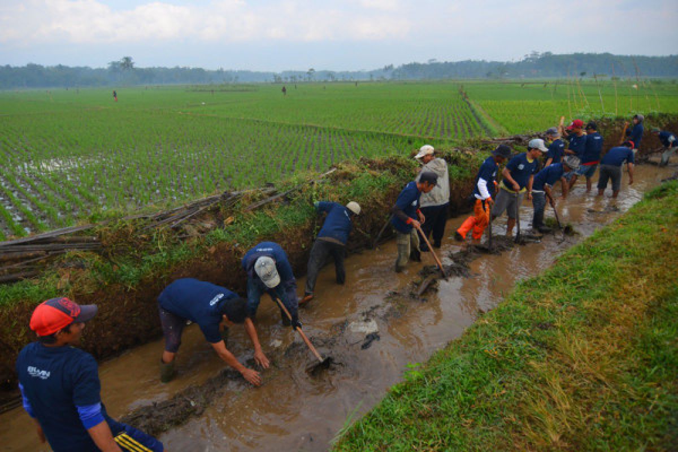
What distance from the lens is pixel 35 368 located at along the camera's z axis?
2047 millimetres

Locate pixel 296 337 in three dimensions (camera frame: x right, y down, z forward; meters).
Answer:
(-0.55, 1.45, 4.39)

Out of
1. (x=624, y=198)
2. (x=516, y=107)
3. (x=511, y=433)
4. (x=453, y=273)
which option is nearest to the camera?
(x=511, y=433)

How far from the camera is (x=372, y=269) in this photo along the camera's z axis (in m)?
5.92

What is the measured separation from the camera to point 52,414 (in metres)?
2.12

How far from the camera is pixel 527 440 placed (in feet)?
7.45

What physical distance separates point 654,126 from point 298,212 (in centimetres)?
1543

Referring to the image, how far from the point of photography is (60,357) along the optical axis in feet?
6.70

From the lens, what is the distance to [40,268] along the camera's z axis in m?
3.96

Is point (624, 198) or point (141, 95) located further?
point (141, 95)

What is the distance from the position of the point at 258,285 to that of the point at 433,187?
2.84m

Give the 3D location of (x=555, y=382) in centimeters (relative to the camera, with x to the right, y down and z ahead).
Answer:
(164, 118, 256)

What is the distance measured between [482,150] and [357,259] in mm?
5458

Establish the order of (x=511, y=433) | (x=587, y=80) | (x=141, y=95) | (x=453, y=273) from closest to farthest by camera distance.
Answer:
(x=511, y=433)
(x=453, y=273)
(x=141, y=95)
(x=587, y=80)

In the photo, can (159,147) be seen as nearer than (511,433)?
No

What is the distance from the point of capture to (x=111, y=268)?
4117mm

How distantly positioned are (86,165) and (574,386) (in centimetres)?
1470

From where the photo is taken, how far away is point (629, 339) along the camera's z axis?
2.79 meters

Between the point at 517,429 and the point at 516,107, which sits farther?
the point at 516,107

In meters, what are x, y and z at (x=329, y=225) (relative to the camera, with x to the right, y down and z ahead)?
(-0.15, -0.01, 5.03)

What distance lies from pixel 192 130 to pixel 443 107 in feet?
61.2

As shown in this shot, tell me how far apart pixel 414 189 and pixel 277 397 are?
3338mm

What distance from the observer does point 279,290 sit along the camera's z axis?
4094 mm
